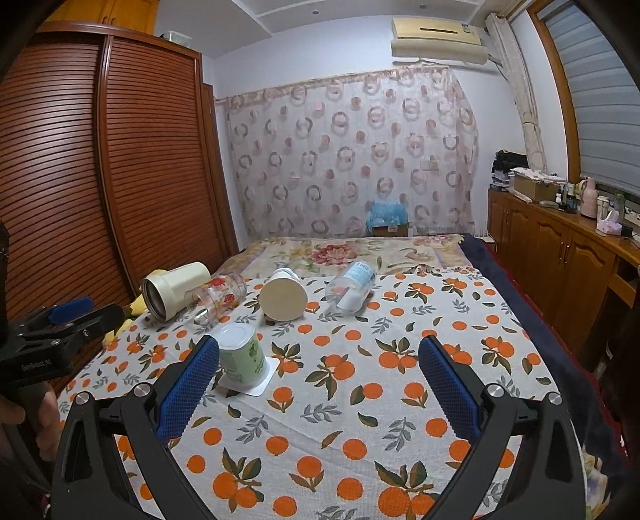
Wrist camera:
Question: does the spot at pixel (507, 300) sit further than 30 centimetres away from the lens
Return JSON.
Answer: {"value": true}

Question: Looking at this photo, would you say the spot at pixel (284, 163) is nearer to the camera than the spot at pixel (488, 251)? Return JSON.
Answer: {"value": false}

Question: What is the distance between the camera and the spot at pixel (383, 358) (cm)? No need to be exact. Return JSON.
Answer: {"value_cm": 27}

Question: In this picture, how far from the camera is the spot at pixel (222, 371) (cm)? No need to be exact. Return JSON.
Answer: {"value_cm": 28}

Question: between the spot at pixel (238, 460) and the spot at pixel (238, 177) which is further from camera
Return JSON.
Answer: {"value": "spot at pixel (238, 177)"}

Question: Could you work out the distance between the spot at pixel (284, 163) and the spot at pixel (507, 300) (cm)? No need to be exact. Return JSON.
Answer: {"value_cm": 206}

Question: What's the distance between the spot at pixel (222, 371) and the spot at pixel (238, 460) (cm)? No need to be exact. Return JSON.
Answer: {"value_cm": 13}

